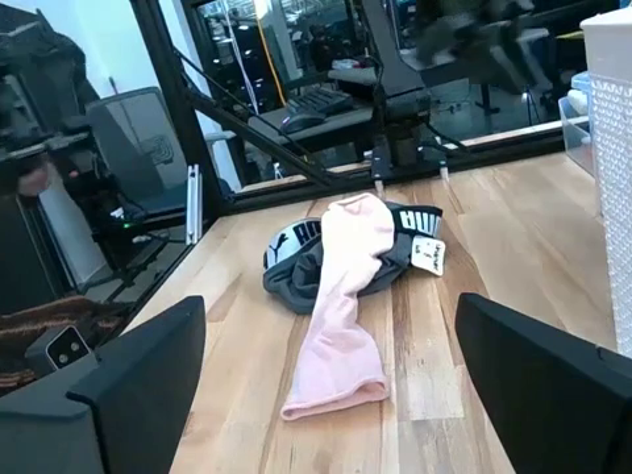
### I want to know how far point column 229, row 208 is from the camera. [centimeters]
82.2 cm

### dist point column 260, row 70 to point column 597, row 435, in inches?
131.4 in

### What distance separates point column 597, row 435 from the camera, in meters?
0.066 m

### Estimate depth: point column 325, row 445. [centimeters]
28.8 cm

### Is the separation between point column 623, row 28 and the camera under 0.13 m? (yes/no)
no

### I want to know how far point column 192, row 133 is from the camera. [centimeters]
76.5 cm

